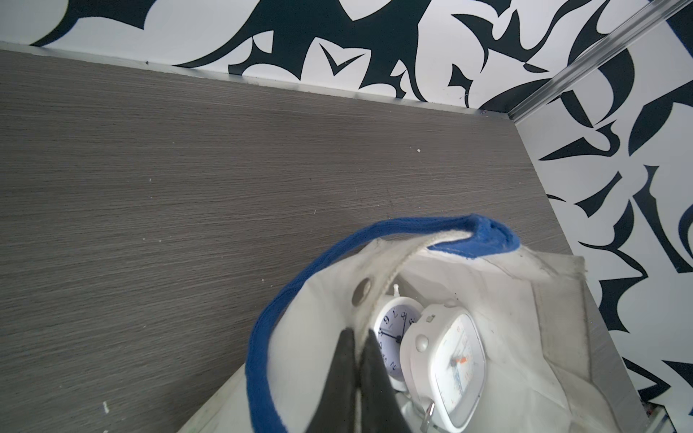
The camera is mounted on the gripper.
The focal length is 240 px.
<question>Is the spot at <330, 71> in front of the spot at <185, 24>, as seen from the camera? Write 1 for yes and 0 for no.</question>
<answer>0</answer>
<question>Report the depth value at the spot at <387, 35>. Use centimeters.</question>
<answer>Around 42.5 cm.</answer>
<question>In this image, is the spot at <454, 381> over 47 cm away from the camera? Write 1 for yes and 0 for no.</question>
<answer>0</answer>
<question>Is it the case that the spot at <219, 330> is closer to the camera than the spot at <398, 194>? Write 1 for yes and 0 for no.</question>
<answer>1</answer>
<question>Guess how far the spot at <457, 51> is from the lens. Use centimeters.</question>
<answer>Around 49.2 cm.</answer>
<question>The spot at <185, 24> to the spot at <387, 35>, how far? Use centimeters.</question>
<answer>Around 30.9 cm.</answer>
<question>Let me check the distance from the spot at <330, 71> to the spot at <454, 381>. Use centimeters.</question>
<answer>Around 47.4 cm.</answer>
